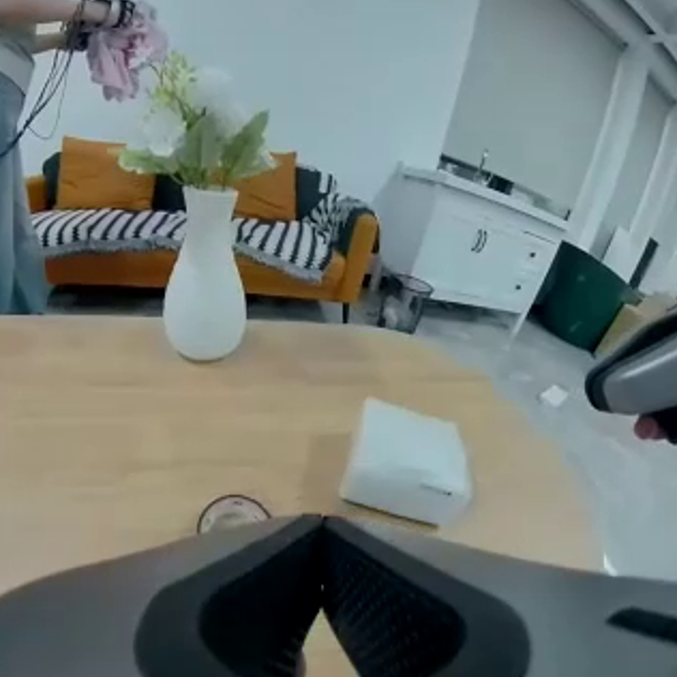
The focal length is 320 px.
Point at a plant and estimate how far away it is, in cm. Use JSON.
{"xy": [196, 136], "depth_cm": 24.3}
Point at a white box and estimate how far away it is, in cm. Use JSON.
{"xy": [410, 463], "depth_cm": 25.1}
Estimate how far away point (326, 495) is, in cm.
27.1
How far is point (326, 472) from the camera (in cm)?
29.3
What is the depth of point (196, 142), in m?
0.249
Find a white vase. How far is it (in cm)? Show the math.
Location: (204, 296)
Edge pixels: (172, 274), (238, 274)
Size in pixels = 238 - 172 = 66 px
Physical size ≈ 7.4 cm
Distance from the camera = focal length · physical size / size in pixels = 320 · 7.4 / 66 = 35.9 cm
